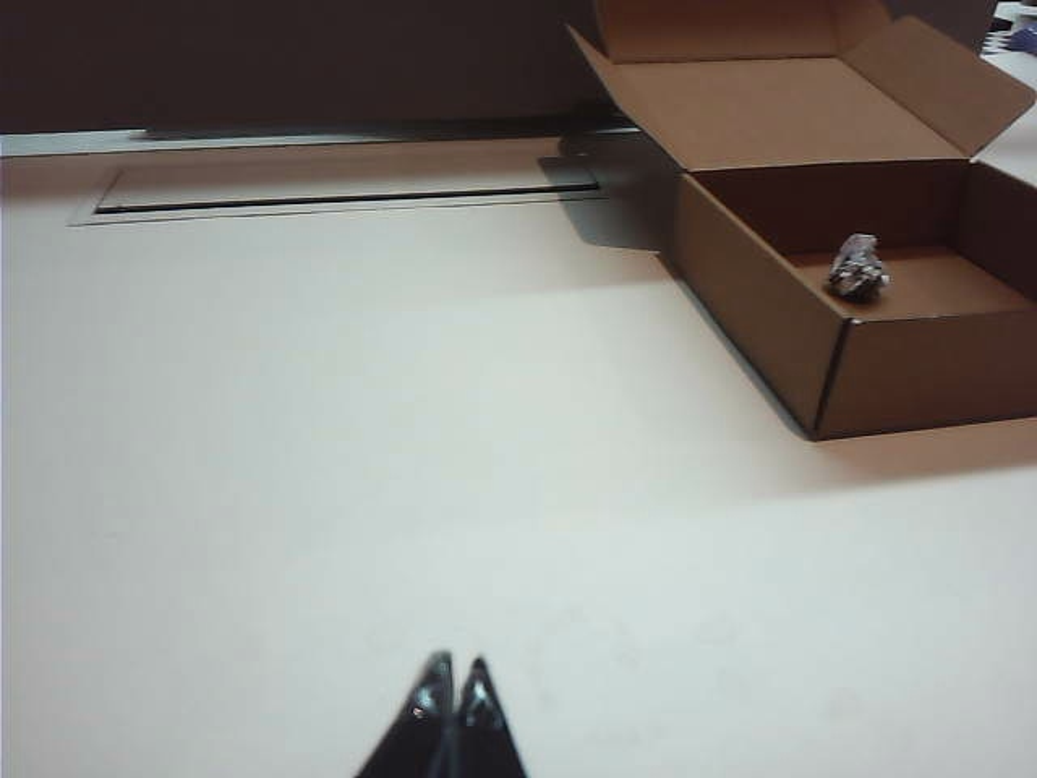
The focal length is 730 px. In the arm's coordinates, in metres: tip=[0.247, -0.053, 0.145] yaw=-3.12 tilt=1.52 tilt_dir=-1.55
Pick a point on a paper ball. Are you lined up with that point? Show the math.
Paper ball: at (856, 268)
Going straight down, the gripper lands: below the image
Error right in the image: about 0.200 m
Error up in the image: about 0.353 m
Image right, in the arm's axes = (cos(yaw), sin(yaw)) = (cos(-3.12), sin(-3.12)) = (-1.000, -0.022)
Image up, in the arm's axes = (-sin(yaw), cos(yaw)) = (0.022, -1.000)
Move = error right * image right + error up * image up = 0.200 * (-1.000, -0.022) + 0.353 * (0.022, -1.000) = (-0.192, -0.357) m
Target = tip + move = (0.247, -0.053) + (-0.192, -0.357) = (0.055, -0.410) m
Length of the move = sqrt((-0.192)^2 + (-0.357)^2) = 0.405 m
Lined up (within 0.02 m)? 0.405 >= 0.02, so no
